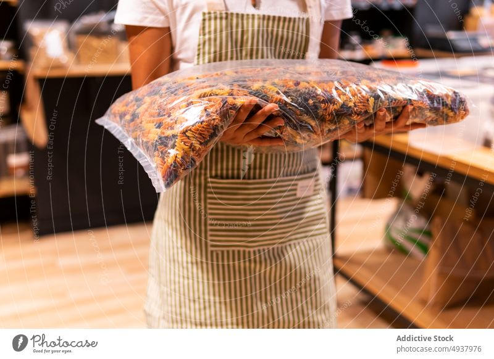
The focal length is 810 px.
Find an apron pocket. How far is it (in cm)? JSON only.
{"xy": [265, 211], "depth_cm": 155.9}
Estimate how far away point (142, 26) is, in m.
1.449
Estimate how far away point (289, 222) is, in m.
1.591
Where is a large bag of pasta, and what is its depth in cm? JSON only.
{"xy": [288, 84], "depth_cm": 139.5}
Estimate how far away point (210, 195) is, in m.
1.545
